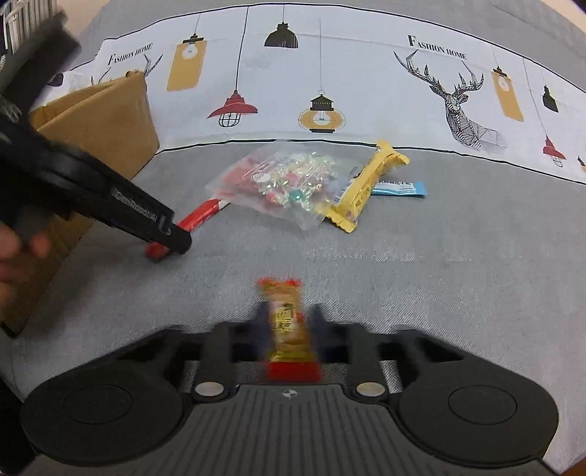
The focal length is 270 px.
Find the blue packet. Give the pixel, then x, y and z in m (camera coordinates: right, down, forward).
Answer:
(400, 189), at (0.112, -0.060, 0.263)

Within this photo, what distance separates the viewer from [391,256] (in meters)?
0.20

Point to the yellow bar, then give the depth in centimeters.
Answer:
(362, 189), 23.0 centimeters

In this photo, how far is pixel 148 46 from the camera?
0.38 meters

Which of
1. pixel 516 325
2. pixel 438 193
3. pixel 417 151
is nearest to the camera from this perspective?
pixel 516 325

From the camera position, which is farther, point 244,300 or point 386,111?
point 386,111

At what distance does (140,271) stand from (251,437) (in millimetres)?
196

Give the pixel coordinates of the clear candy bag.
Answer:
(278, 187)

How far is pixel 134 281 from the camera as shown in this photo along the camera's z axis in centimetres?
19.3

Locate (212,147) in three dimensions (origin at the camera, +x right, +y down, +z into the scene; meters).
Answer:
(-0.107, -0.135, 0.344)

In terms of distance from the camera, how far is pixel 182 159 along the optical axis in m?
0.33

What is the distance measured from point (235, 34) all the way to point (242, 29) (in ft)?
0.05

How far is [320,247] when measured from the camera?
0.21 metres

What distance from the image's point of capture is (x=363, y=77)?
36.6 cm

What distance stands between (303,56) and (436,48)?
26.1cm

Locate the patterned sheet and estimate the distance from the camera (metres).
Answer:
[366, 92], 0.363 metres

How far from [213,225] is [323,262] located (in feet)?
0.34

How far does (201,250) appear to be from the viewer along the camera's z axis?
0.21 m

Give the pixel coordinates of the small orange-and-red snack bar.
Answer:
(288, 322)

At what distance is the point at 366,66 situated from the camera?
367 millimetres

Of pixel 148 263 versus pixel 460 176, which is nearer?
pixel 148 263

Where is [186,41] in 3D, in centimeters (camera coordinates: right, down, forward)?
(-19.6, -38.3, 37.5)
